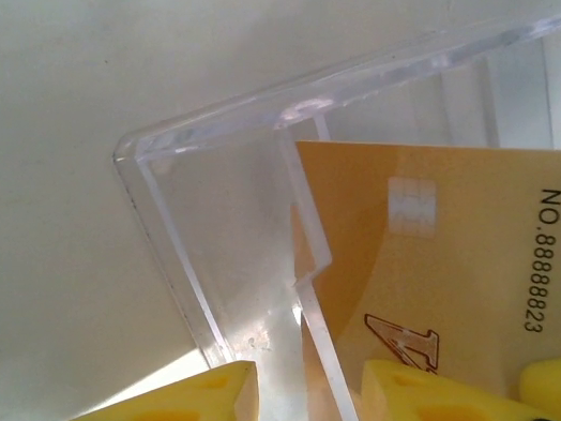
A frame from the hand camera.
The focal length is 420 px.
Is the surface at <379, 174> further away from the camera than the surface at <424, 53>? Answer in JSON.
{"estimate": false}
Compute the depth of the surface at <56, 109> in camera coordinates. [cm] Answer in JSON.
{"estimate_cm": 8.4}
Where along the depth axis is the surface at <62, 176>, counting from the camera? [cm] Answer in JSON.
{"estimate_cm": 8.6}
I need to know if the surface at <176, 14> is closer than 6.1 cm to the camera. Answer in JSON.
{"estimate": false}
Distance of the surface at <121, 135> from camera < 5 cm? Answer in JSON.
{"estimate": false}
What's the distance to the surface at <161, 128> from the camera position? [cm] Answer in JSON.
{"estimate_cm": 9.3}
